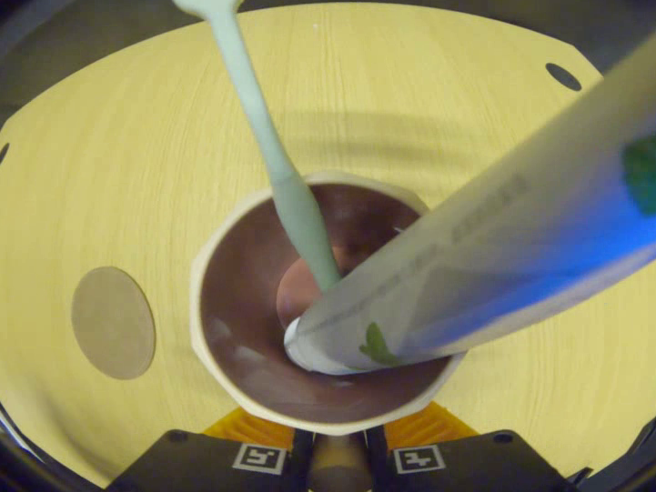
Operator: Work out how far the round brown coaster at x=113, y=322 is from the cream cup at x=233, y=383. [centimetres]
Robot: My estimate is 16.3 cm.
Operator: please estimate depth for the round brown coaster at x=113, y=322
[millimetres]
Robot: Roughly 162 mm from the viewpoint.
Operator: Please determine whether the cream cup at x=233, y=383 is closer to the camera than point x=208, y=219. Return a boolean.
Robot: True
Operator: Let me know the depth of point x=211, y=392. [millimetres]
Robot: Looks like 155 mm.
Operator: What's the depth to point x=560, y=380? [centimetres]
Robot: Around 15.1 cm.
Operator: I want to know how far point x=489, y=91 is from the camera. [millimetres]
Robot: Close to 196 mm.
